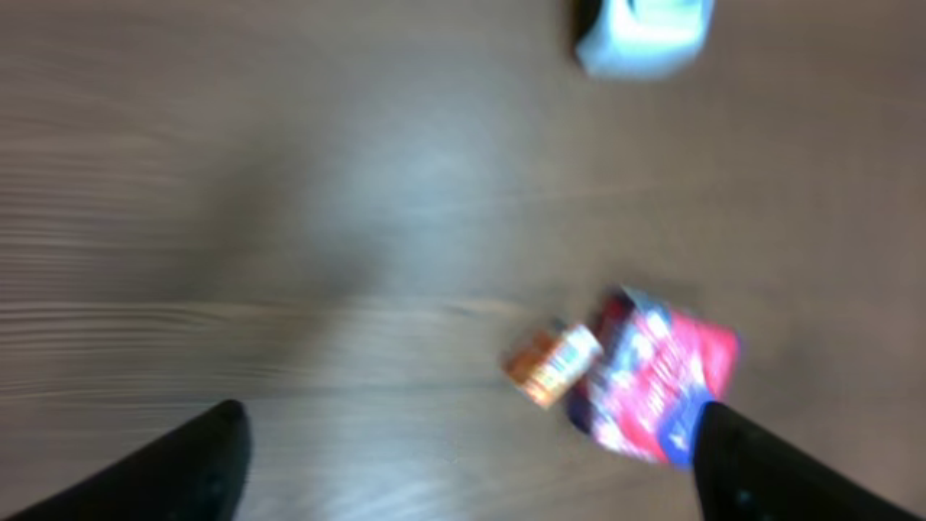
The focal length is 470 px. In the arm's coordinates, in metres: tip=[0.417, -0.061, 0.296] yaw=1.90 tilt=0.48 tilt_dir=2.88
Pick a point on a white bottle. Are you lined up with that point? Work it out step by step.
White bottle: at (644, 38)
Going straight down, the gripper lands at: (362, 278)
Gap right in the image ≈ 0.213 m
Gap up in the image ≈ 0.193 m
Image right, in the arm's axes = (cos(yaw), sin(yaw)) = (cos(1.90), sin(1.90)) = (-0.323, 0.946)
Image up, in the arm's axes = (-sin(yaw), cos(yaw)) = (-0.946, -0.323)
Move = gap right × image right + gap up × image up = 0.213 × (-0.323, 0.946) + 0.193 × (-0.946, -0.323) = (-0.251, 0.139) m
New position = tip + move = (0.417, -0.061) + (-0.251, 0.139) = (0.166, 0.078) m
Distance to move = √((-0.251)² + 0.139²) = 0.287 m
Lined up (within 0.02 m)? 0.287 ≥ 0.02, so no
